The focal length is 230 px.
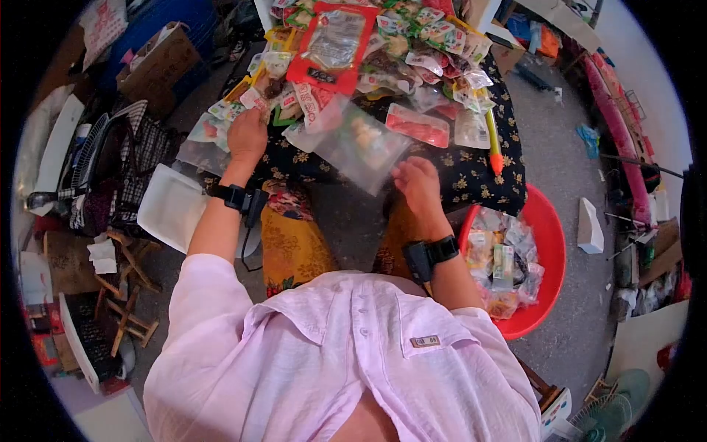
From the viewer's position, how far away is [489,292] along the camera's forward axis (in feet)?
2.500

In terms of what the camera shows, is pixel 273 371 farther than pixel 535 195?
No

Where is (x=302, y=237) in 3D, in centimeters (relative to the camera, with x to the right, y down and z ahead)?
(-10.6, 3.2, 44.5)

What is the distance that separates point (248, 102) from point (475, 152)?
51.2cm

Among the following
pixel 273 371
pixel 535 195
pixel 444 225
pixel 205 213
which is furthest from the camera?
pixel 535 195

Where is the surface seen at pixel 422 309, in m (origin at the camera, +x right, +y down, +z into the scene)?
(0.089, 0.117, 0.273)

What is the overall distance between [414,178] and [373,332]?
0.254 meters

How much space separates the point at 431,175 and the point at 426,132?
12.7 cm

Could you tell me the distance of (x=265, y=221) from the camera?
1.454 ft

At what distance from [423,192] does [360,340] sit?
0.252 metres

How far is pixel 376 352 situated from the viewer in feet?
0.681

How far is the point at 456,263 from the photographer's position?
340 mm

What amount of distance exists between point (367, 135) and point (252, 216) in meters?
0.264

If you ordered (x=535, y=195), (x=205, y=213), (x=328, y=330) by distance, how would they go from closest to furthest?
(x=328, y=330), (x=205, y=213), (x=535, y=195)

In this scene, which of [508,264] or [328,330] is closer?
[328,330]

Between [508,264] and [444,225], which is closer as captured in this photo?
[444,225]

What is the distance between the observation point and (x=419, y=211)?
14.65 inches

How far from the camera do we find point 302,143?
422 mm

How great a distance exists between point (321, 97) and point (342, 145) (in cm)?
11.8

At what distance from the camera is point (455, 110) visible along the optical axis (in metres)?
0.443

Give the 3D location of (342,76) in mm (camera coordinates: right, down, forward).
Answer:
(-27, -308, 407)

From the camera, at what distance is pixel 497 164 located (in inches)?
16.48

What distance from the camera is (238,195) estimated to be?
0.326m
